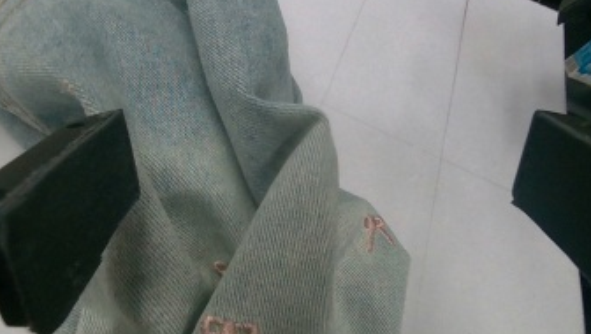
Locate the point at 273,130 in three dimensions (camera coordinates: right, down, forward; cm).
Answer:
(-0.7, -1.1, 11.6)

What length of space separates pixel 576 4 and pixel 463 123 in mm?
101

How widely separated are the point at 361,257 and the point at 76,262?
0.332 ft

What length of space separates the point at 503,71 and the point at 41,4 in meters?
0.335

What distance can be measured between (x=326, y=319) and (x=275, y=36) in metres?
0.097

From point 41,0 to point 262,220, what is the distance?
4.64 inches

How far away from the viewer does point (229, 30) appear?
0.409 feet

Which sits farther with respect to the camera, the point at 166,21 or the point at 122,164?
the point at 166,21

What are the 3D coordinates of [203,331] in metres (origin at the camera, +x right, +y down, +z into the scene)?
(-0.025, 0.044, 0.104)

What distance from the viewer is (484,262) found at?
0.236 metres

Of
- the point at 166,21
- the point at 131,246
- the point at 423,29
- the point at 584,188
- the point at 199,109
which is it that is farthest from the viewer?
the point at 423,29

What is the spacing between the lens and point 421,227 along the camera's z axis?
23.6cm

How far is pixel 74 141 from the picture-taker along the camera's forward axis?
0.070 meters

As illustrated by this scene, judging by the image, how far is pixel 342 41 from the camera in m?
0.296

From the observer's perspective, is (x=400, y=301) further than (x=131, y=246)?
Yes

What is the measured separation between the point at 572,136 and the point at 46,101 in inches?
5.81

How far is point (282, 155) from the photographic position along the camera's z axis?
12.1 centimetres

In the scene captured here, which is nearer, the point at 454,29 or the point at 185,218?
the point at 185,218

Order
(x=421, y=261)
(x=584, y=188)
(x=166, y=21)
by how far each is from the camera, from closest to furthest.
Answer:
(x=584, y=188) → (x=166, y=21) → (x=421, y=261)

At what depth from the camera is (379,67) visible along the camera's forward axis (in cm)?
29.3

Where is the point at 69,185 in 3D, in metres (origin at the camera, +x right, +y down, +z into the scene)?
(-0.039, 0.003, 0.067)

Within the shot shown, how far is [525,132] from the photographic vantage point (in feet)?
0.984

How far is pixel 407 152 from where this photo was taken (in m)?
0.261
